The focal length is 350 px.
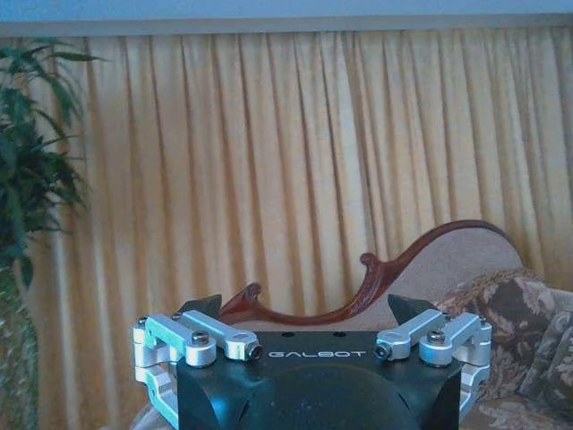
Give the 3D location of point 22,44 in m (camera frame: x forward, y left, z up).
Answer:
(1.968, 1.491, 0.984)

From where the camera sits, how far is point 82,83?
2031 mm

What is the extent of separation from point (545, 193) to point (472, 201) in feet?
1.93

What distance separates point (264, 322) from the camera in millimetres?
1572

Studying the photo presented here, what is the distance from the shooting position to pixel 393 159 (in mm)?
2313

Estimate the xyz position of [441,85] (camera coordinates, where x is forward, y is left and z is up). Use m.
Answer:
(2.368, -1.039, 0.905)

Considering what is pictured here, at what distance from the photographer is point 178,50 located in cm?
211.5

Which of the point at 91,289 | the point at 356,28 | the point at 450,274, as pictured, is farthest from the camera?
the point at 356,28

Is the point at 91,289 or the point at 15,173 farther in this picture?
the point at 91,289

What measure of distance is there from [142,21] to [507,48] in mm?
2388

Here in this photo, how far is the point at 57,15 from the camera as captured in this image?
1739mm

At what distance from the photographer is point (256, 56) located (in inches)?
85.69

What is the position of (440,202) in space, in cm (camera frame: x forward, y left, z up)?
(233.0, -101.3, 11.6)

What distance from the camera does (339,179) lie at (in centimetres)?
218.6

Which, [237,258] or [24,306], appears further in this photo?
[237,258]

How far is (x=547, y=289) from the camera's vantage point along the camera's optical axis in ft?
4.86

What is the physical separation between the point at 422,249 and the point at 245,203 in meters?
1.03

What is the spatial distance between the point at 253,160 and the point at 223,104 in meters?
0.39

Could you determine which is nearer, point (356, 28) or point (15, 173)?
point (15, 173)

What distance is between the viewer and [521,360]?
4.479 feet

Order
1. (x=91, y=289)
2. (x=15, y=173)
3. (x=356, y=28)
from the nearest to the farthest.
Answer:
(x=15, y=173) < (x=91, y=289) < (x=356, y=28)

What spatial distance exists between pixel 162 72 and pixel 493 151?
7.280 ft

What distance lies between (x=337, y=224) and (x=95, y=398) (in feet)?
5.66
